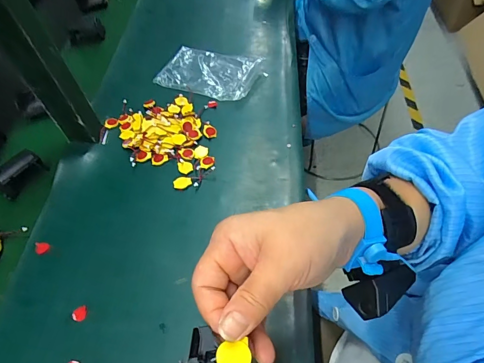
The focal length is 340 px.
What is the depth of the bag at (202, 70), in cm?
61.7
